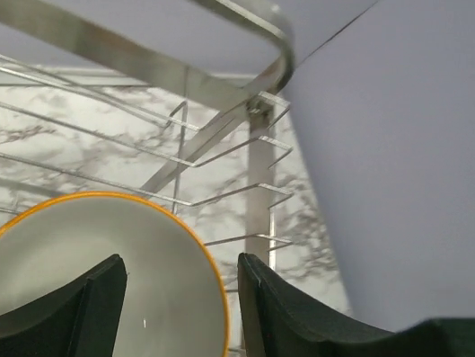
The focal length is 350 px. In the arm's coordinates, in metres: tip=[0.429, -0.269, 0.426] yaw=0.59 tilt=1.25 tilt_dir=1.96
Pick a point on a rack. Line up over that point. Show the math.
Rack: pixel (253, 103)
Going straight down, the gripper lands at: (41, 311)
Error right in the image ≈ 0.072 m
Error up in the image ≈ 0.122 m
Image right, in the arm's axes = (cos(yaw), sin(yaw)) = (cos(0.59), sin(0.59)) = (0.831, 0.556)
Image up, in the arm's axes = (-sin(yaw), cos(yaw)) = (-0.556, 0.831)
Move = error right * image right + error up * image up = 0.072 * (0.831, 0.556) + 0.122 * (-0.556, 0.831) = (-0.008, 0.141) m
Target = tip + move = (0.429, -0.269) + (-0.008, 0.141) = (0.421, -0.128) m
Distance to move = sqrt((-0.008)^2 + 0.141^2) = 0.141 m
Lined up already (within 0.02 m)? 0.141 >= 0.02, so no
